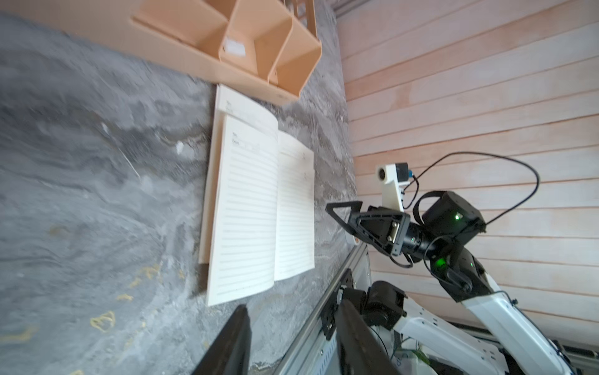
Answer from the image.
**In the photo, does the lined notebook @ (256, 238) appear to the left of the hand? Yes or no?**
yes

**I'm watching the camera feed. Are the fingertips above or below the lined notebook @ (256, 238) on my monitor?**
below

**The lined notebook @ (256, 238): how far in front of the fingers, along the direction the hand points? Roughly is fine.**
~6 in

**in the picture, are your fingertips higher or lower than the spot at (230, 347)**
higher

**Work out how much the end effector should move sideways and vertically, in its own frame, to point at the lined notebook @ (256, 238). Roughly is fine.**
left by 2 in / down by 4 in

